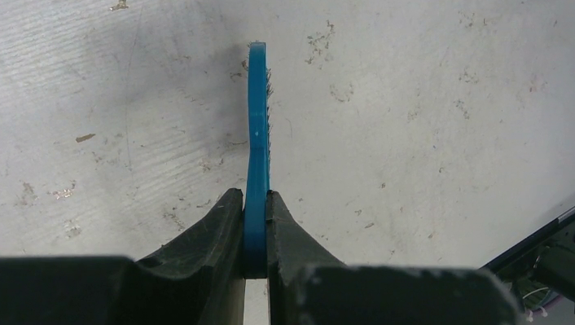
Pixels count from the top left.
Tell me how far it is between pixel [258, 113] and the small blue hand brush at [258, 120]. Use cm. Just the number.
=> 0.3
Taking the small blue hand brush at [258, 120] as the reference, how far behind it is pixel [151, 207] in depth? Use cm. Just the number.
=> 11.7
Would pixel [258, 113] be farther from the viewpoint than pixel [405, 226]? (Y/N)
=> N
